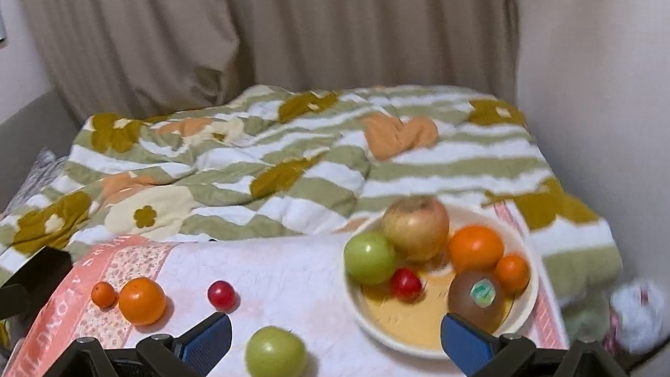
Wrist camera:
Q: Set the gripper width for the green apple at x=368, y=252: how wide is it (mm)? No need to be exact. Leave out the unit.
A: 48
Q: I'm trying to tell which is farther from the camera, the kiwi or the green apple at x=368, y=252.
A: green apple
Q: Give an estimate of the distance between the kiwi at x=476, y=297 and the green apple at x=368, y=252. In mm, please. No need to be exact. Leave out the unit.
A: 107
